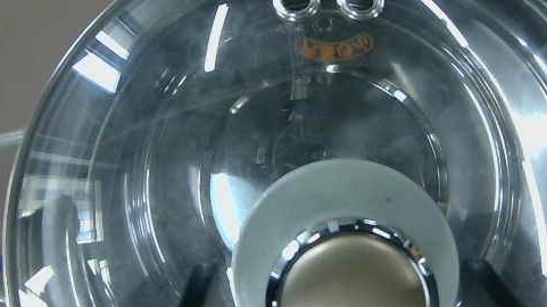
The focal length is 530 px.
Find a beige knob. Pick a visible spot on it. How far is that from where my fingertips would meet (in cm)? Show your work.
Where the fingertips would meet: pixel (338, 285), depth ≈ 16.0 cm
Beige knob: pixel (353, 306), depth ≈ 13.1 cm
Ahead = object depth - fingertip depth = 13.1 - 16.0 = -2.9 cm
Right of the fingertips ≈ 0.2 cm
Down from the fingertips ≈ -0.6 cm
Total distance = sqrt(ahead^2 + right^2 + down^2) = sqrt((-2.9)^2 + 0.2^2 + (-0.6)^2) = 3.0 cm
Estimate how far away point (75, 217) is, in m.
0.198
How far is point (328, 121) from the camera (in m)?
0.227
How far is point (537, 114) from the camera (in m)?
0.203
